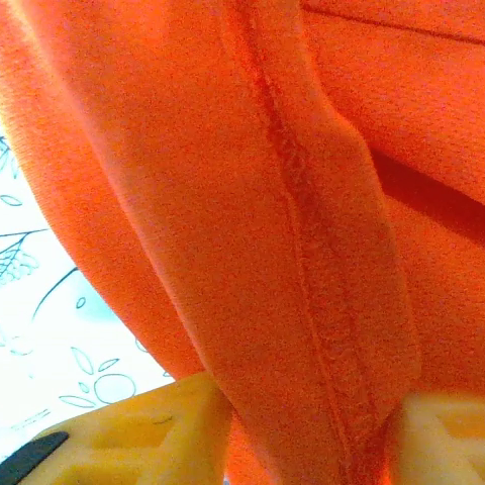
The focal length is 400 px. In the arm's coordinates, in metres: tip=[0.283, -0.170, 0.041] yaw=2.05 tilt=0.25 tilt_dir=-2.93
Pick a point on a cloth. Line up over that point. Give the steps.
Cloth: pixel (335, 278)
Spot straight below the gripper: (305, 387)
Error right in the picture ≈ 0.005 m
Error up in the picture ≈ 0.030 m
Picture right, in the arm's axes = (cos(yaw), sin(yaw)) = (cos(2.05), sin(2.05)) = (-0.461, 0.887)
Picture up, in the arm's axes = (-sin(yaw), cos(yaw)) = (-0.887, -0.461)
Move = error right × picture right + error up × picture up = 0.005 × (-0.461, 0.887) + 0.030 × (-0.887, -0.461) = (-0.029, -0.009) m
Target = tip + move = (0.283, -0.170) + (-0.029, -0.009) = (0.254, -0.179) m
Distance to move = √((-0.029)² + (-0.009)²) = 0.030 m
Already lined up (within 0.02 m)? 0.030 ≥ 0.02, so no
